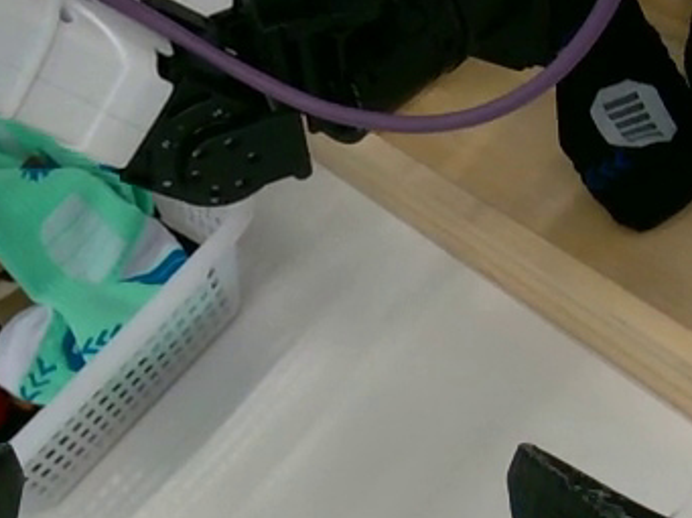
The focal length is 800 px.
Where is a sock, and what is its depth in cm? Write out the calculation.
Location: (632, 135)
Edges: (569, 156), (684, 83)
Apparent size = sqrt((684 - 569)^2 + (156 - 83)^2) = 136 px
True size: about 7.8 cm
Depth = focal length * true size / apparent size = 800 * 7.8 / 136 = 45.9 cm
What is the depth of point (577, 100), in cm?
45.5
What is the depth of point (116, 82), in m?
0.30
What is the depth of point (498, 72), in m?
0.56
